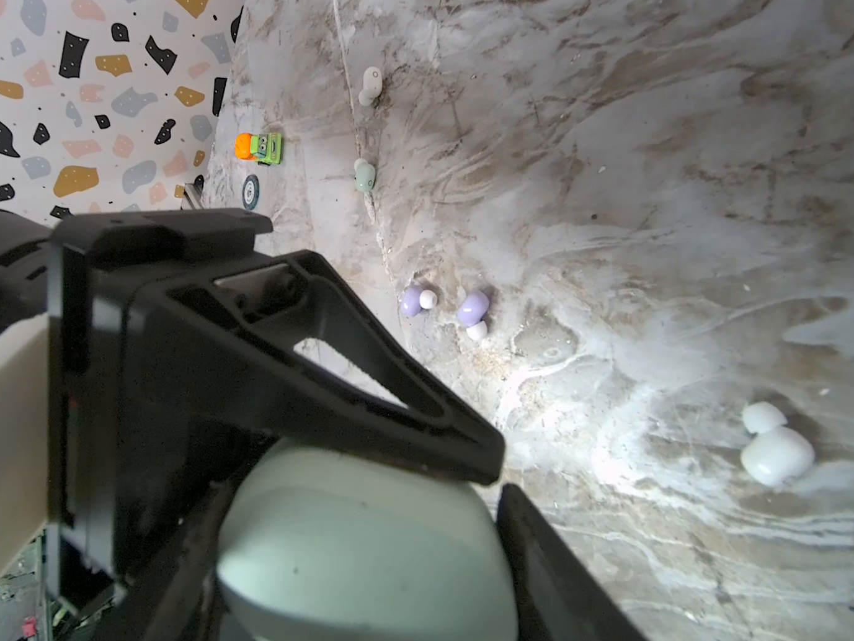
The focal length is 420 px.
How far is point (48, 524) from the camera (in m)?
0.105
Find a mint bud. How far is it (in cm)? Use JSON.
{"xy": [363, 178], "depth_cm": 32.9}
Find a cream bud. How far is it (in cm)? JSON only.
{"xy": [369, 85], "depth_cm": 32.7}
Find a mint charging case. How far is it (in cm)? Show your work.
Position in the image: (360, 544)
Edges: (219, 542), (500, 542)
Size in pixels = 500 - 219 = 281 px
Actual size ≈ 5.4 cm
Distance from the camera = focal length × actual size / size in pixels = 420 × 5.4 / 281 = 8.1 cm
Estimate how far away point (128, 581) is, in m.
0.101
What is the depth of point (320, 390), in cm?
8.5
